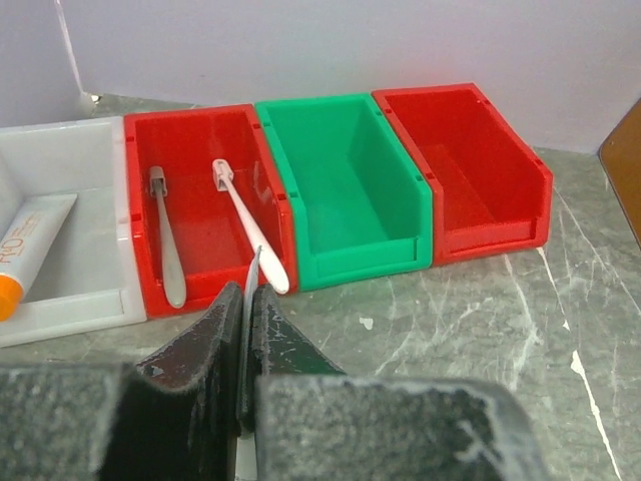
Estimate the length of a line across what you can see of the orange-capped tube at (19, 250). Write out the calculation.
Real span ≈ 3.5 cm
Opposite edges: (1, 240), (41, 264)
Apparent span = √((41 - 1)² + (264 - 240)²) = 47 px
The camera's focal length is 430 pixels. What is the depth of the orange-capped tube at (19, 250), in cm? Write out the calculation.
Depth = focal length × real span / apparent span = 430 × 3.5 / 47 = 32.0 cm
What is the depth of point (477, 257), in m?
0.410
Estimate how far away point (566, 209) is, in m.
0.464
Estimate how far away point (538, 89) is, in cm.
47.8
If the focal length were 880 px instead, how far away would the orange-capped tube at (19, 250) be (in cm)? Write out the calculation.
Depth = focal length × real span / apparent span = 880 × 3.5 / 47 = 65.5 cm
